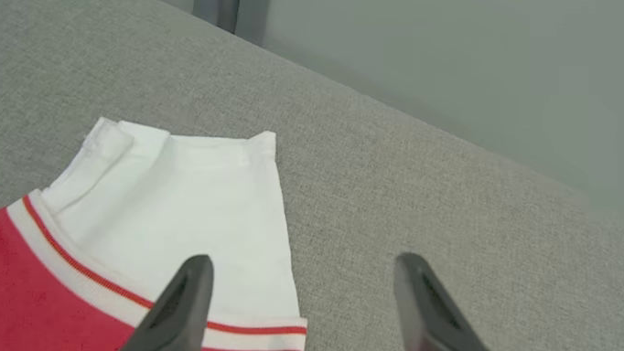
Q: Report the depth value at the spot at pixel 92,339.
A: about 19.7cm
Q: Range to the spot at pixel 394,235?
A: about 27.5cm
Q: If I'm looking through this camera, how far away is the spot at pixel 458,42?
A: about 57.7cm
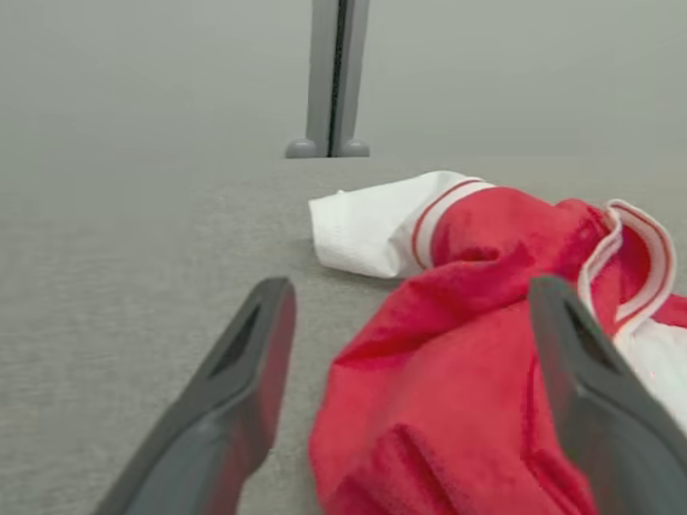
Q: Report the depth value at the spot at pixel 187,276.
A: about 28.4cm
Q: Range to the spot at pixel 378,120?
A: about 78.2cm
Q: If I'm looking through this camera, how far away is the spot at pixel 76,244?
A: about 30.2cm
